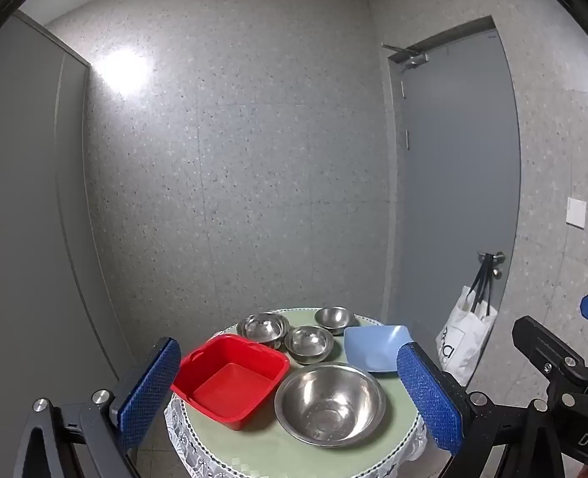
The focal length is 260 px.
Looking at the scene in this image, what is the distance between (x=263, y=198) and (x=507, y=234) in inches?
57.82

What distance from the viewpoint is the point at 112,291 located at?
1556mm

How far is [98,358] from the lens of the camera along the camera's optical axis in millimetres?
1148

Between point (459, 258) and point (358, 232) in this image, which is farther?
point (358, 232)

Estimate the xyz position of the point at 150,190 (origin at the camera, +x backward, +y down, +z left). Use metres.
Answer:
(-1.512, -0.339, 0.941)

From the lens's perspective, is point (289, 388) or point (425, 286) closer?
point (289, 388)

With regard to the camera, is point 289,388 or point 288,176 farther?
point 288,176

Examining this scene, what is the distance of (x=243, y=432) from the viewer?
594mm

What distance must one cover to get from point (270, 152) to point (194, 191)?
0.56m

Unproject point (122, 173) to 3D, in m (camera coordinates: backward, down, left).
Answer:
(-1.428, -0.467, 1.136)

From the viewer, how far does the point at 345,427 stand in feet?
1.95

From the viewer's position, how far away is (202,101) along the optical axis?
4.848 feet

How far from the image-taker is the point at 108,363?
125.0 cm

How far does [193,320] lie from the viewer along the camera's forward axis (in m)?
1.78

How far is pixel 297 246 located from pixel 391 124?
45.41 inches

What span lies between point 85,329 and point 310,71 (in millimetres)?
2277

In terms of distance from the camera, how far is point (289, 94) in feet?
5.31

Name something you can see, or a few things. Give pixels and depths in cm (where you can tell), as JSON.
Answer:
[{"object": "white tote bag", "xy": [466, 335], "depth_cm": 109.8}, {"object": "red square plastic basin", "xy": [231, 379]}, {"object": "grey door", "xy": [458, 177], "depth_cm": 117.7}, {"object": "blue square plate", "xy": [376, 346]}, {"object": "small round table", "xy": [270, 456], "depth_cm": 51.5}, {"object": "large steel bowl", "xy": [331, 404], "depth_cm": 67.2}]
